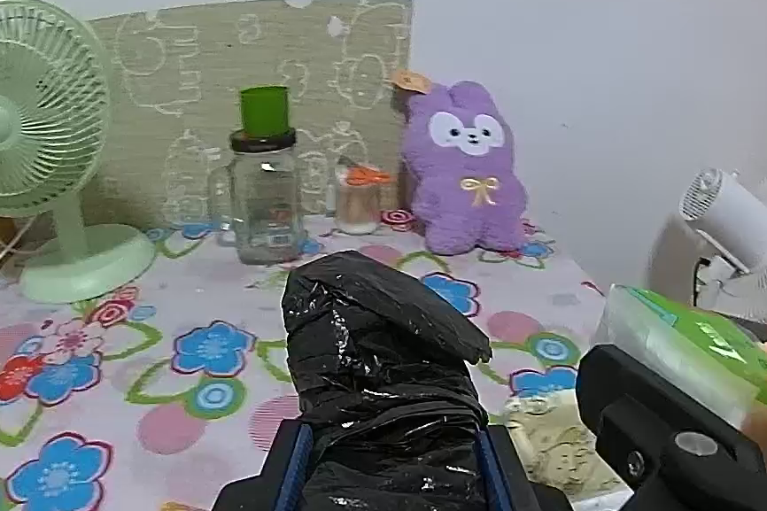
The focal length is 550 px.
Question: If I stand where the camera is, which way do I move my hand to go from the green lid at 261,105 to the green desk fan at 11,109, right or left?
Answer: left

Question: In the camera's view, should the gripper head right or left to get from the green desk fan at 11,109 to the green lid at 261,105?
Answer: right

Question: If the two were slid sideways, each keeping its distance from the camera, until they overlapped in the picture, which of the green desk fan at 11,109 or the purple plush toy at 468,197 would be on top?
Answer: the green desk fan

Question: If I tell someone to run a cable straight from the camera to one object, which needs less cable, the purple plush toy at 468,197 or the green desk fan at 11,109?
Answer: the green desk fan

